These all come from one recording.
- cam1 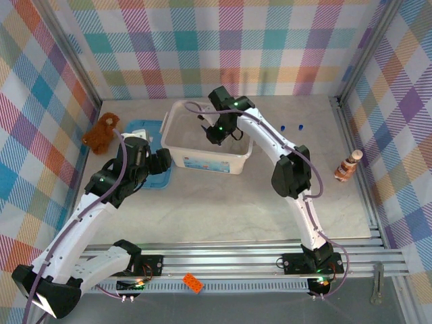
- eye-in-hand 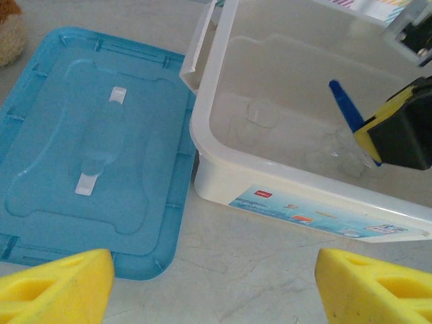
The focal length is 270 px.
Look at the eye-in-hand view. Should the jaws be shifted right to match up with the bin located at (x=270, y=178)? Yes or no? yes
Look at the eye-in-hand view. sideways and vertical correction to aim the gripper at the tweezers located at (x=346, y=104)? The offset is 13.9 cm to the right and 0.7 cm up.
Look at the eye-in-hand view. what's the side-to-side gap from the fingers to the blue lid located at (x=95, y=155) About 15.2 cm to the left, I think.
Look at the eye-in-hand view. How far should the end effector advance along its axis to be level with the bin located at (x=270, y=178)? 10.1 cm in the pointing direction.
